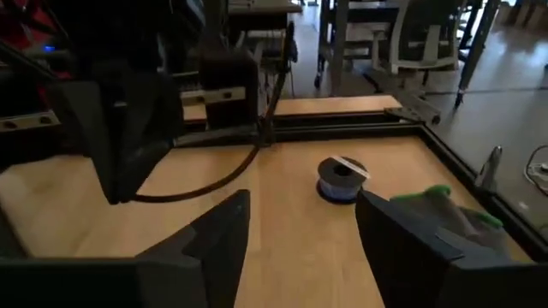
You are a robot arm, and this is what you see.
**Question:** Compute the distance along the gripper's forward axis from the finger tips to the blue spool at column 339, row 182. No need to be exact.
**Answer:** 24cm

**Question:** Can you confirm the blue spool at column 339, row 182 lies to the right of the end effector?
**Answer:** yes

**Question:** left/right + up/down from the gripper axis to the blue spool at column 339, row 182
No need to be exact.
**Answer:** right: 7cm; down: 11cm

